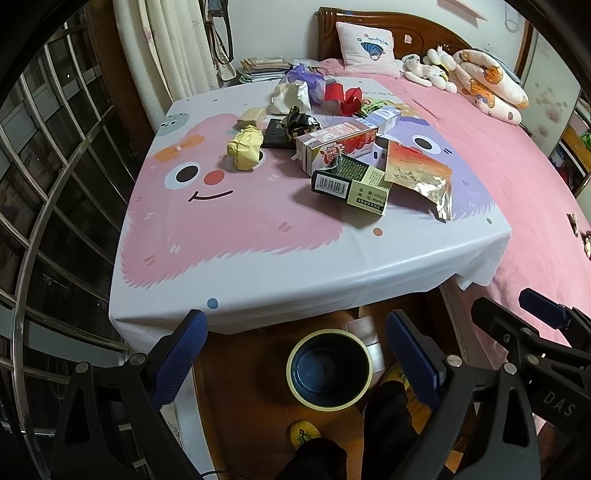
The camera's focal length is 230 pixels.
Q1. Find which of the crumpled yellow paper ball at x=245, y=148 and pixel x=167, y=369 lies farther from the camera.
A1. crumpled yellow paper ball at x=245, y=148

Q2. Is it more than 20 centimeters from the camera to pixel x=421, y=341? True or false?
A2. False.

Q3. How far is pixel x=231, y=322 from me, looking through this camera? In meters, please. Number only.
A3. 0.27

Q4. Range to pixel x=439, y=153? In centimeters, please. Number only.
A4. 37

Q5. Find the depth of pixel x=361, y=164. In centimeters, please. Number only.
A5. 30

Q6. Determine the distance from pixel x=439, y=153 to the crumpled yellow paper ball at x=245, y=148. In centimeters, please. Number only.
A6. 38

